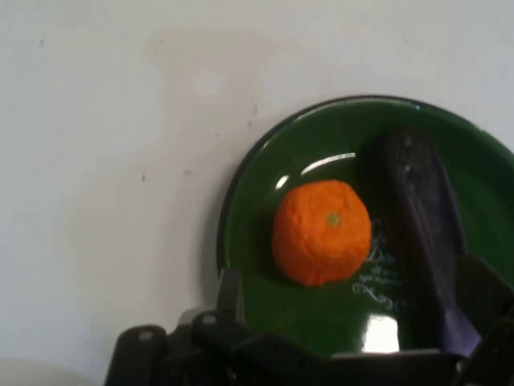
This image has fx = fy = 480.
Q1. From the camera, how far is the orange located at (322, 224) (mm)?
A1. 282 mm

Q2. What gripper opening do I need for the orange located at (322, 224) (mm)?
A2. 60 mm

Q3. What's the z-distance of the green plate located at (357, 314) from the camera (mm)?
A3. 312 mm

